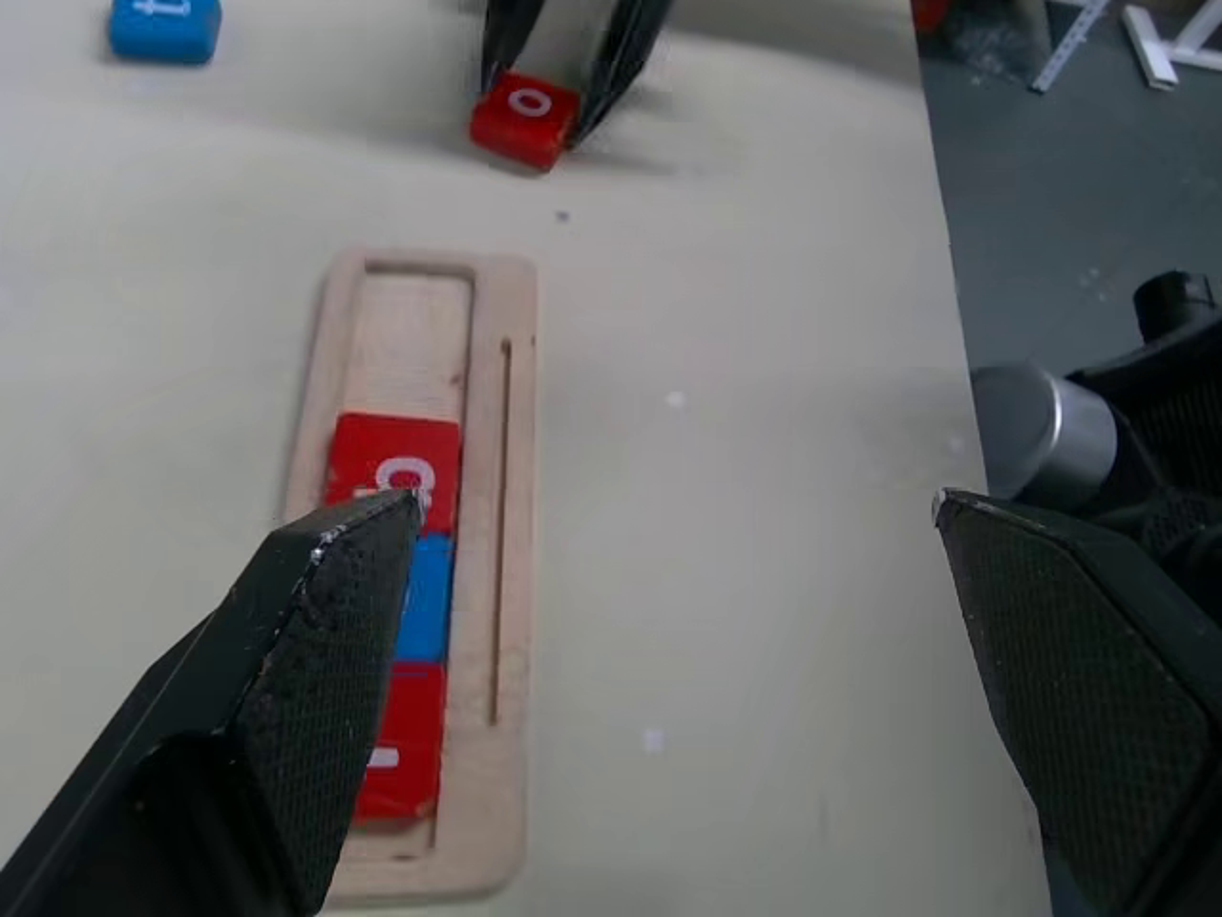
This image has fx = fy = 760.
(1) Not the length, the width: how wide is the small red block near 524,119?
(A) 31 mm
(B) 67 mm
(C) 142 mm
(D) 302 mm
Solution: (A) 31 mm
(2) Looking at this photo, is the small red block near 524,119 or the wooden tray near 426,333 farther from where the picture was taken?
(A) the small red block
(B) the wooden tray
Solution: (A) the small red block
